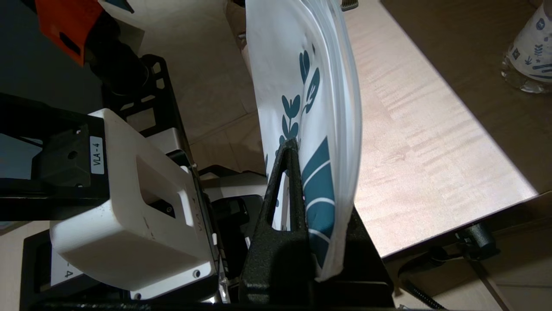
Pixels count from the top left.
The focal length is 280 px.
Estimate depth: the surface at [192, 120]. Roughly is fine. ~54 in.
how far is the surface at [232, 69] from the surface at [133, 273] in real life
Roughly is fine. ~49 in.
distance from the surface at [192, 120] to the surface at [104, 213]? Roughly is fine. ~47 in.
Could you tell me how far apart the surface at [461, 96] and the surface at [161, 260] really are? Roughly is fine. ~16 in.
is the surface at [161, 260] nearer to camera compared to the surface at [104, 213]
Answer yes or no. No.
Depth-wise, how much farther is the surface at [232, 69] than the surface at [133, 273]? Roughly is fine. ~43 in.
